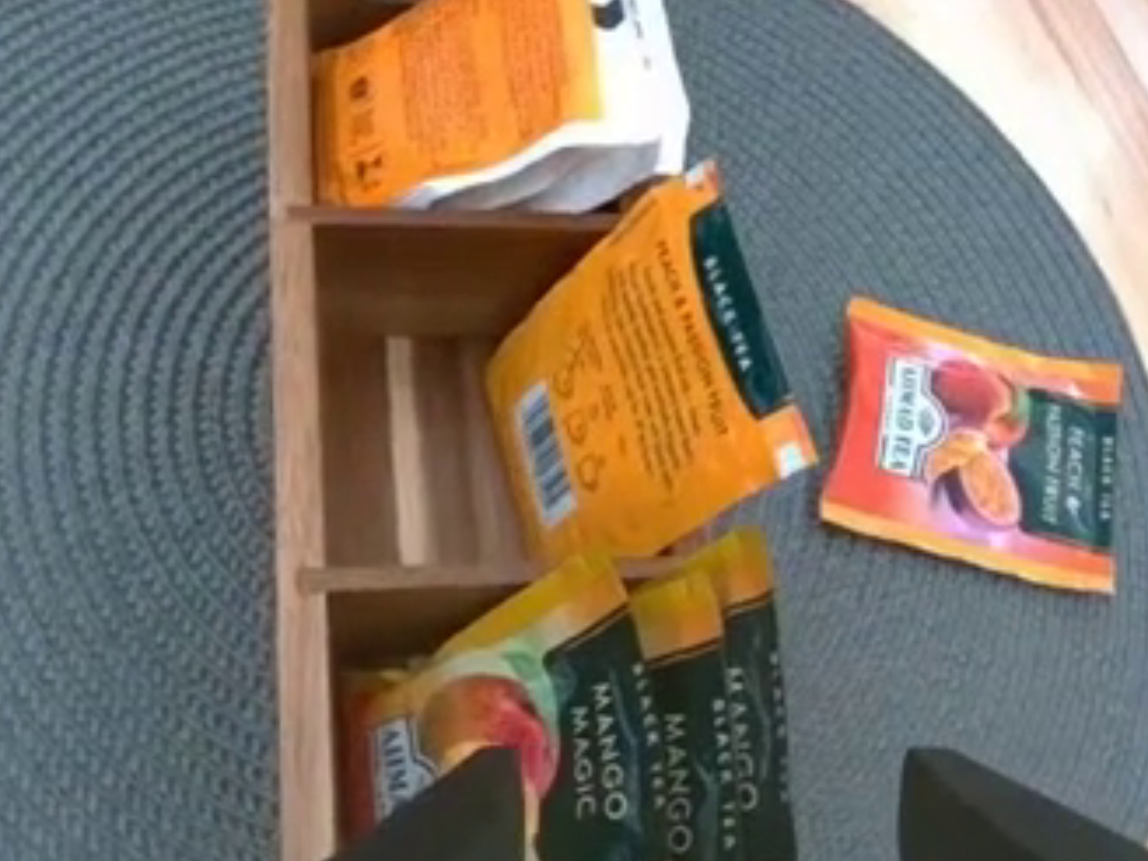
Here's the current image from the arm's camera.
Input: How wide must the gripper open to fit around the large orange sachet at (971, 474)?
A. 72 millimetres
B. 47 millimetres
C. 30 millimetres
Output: A
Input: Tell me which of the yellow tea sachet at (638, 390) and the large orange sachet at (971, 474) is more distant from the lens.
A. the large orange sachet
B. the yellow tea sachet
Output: A
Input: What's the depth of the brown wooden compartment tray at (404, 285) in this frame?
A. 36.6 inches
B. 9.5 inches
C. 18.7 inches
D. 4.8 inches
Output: B
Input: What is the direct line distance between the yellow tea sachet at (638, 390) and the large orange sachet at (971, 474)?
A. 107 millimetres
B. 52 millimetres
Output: A
